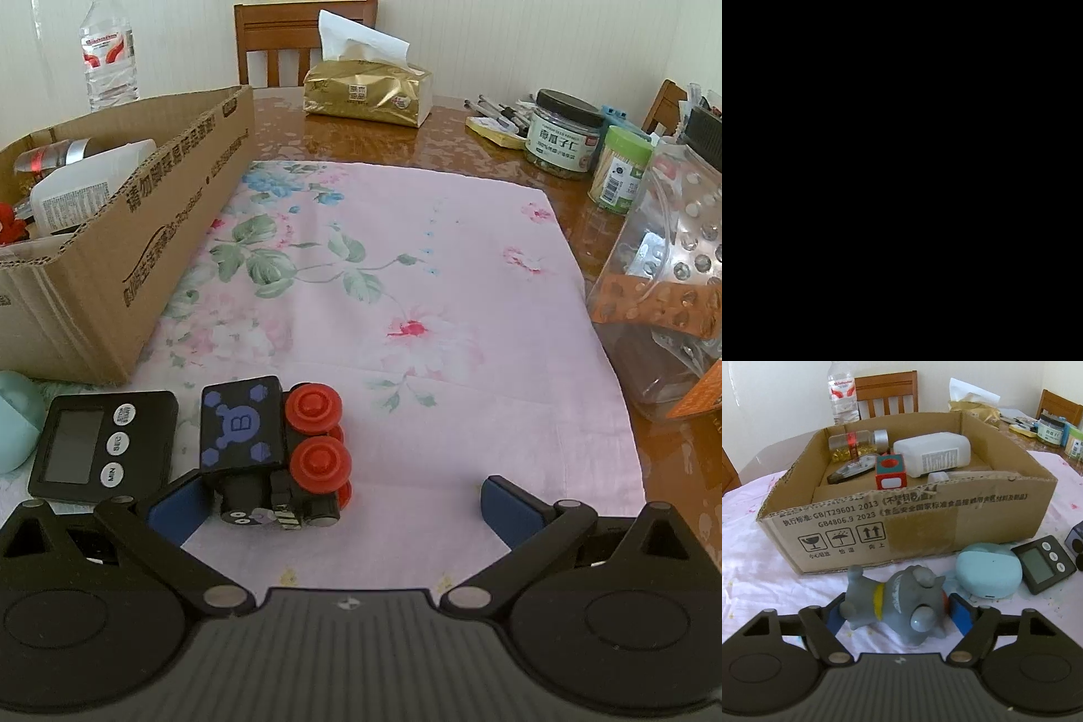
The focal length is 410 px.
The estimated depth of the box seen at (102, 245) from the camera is 13cm.
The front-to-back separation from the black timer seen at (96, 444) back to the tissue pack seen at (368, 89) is 23cm.
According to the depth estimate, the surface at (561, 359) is 20cm from the camera.
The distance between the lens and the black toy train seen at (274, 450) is 12cm.
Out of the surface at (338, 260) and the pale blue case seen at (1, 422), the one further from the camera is the surface at (338, 260).
